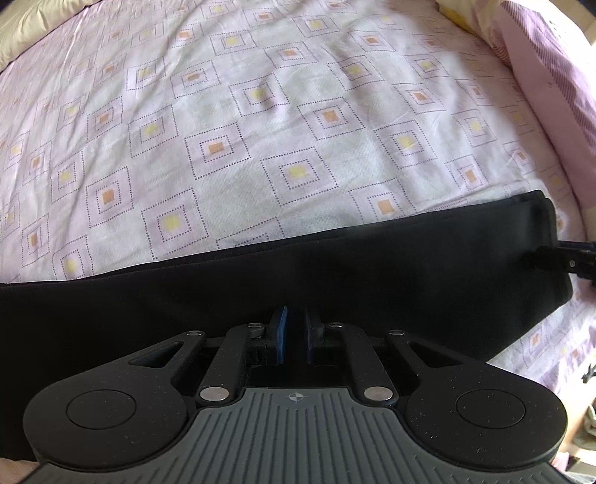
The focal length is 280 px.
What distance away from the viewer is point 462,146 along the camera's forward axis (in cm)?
20.0

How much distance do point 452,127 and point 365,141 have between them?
9.3 cm

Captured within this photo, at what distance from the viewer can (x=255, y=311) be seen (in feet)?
0.482

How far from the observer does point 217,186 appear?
0.586 feet

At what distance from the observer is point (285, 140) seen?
0.190 meters

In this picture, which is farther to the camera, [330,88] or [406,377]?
[330,88]

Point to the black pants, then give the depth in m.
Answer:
(335,276), 0.154 m

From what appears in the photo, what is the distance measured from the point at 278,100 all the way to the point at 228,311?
0.535 ft

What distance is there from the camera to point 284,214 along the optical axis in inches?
6.97

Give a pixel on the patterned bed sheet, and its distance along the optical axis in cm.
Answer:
[261, 130], 19.0 cm

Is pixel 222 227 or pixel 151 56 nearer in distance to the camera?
pixel 222 227

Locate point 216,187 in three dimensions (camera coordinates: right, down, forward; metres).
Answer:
(-0.056, -0.043, 0.178)

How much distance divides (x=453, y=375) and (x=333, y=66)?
25.0 cm

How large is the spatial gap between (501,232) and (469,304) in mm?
66

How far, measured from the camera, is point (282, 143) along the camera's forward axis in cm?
18.9

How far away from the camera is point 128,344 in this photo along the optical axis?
13.8 cm

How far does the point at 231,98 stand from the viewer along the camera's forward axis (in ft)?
0.641

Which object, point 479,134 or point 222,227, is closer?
point 222,227

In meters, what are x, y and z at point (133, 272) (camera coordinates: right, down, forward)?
(-0.102, 0.014, 0.147)
